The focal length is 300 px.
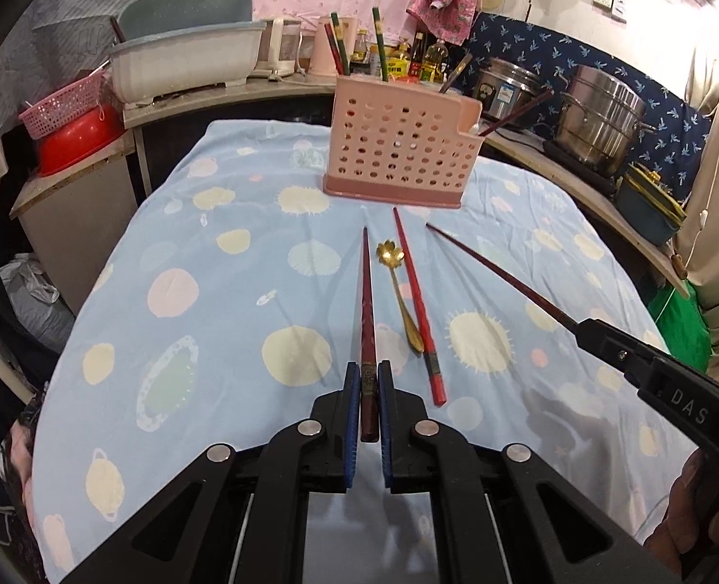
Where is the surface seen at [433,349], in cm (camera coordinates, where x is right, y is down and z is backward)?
(5.4, 4.2, -21.1)

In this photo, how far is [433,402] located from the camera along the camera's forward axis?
184 mm

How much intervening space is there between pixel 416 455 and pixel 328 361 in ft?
0.437

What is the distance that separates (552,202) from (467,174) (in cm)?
24.5

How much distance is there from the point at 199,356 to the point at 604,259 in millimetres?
550

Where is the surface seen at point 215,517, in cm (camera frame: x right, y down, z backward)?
(-3.0, 4.5, -4.2)

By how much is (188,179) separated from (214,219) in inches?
4.51

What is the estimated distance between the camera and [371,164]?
0.324 metres

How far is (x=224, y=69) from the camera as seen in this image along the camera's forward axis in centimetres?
53.5

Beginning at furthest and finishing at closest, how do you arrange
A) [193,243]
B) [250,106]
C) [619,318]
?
[250,106] → [619,318] → [193,243]

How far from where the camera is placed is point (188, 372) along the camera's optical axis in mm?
166

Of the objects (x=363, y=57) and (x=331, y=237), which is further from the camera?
(x=363, y=57)

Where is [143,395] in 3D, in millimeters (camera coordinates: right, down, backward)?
(-140, 66, -146)

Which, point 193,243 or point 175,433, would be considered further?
point 193,243

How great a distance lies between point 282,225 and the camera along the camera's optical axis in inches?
11.39

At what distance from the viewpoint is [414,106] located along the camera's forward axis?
27.1 centimetres

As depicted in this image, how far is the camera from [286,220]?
0.296 m

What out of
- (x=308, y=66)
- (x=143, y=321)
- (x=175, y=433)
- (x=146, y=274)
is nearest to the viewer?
(x=175, y=433)

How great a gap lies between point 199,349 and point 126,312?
3.16 inches

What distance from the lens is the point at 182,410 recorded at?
0.484 feet

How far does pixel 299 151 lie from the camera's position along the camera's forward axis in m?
0.417

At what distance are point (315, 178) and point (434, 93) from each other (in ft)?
0.613

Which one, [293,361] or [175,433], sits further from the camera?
[293,361]
